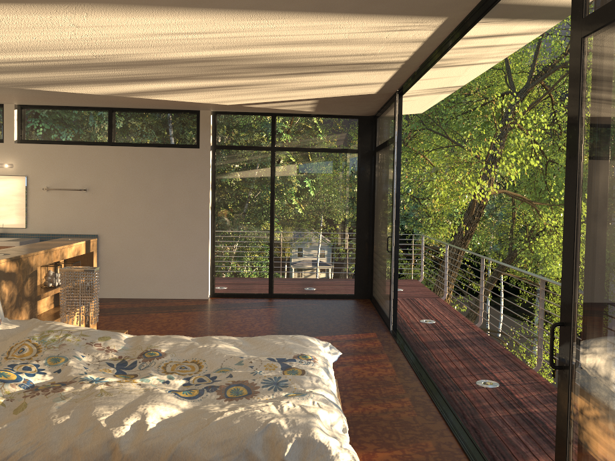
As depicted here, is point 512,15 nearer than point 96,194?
Yes

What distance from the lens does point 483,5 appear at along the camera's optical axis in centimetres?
312

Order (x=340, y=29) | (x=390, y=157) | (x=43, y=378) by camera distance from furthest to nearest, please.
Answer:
(x=390, y=157)
(x=340, y=29)
(x=43, y=378)

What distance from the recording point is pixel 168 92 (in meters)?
4.57

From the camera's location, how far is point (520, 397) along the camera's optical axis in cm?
415

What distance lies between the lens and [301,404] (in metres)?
2.38

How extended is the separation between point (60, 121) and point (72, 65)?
4.82 meters

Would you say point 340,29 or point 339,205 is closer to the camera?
point 340,29

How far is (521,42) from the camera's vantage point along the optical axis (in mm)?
4354

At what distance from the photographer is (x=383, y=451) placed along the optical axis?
3.30 meters

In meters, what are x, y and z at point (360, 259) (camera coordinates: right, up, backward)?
(0.72, -0.39, -8.00)

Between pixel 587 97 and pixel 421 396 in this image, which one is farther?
pixel 421 396

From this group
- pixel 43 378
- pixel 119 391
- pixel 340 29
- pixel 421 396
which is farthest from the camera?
pixel 421 396

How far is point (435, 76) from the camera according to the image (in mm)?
5360

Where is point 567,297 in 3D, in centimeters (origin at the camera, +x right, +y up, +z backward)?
(91, -24, -202)

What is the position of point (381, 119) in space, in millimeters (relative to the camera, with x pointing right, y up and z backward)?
(910, 1362, -7130)

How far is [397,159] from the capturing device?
20.1 feet

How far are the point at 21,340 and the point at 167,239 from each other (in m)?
4.91

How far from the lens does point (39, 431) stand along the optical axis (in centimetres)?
214

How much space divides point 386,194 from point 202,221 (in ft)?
8.53

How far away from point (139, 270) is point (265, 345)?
5007 mm

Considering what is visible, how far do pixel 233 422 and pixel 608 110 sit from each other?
1.65m

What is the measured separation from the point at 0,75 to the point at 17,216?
482 centimetres
